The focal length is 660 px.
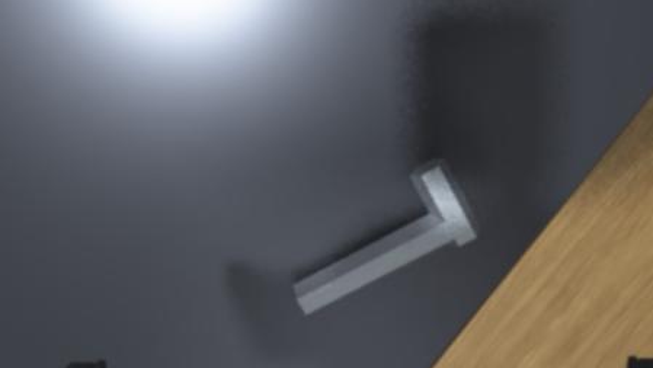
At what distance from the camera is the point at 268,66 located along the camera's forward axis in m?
0.157

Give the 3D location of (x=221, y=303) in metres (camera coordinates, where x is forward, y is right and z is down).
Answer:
(0.172, -0.027, 0.031)

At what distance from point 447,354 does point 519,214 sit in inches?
40.66

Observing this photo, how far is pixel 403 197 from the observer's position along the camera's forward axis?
16.5 cm

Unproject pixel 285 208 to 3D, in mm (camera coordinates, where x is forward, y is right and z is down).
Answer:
(165, -10, 6)

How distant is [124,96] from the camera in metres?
0.158

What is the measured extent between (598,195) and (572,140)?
994mm

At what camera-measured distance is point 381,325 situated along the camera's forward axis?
0.570 feet

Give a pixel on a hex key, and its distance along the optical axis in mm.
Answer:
(400,245), 160 mm

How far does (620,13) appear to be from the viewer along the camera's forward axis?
6.10 inches

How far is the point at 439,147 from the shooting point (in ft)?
0.532

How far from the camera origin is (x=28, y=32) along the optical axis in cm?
15.4

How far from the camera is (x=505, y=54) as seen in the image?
6.17 inches
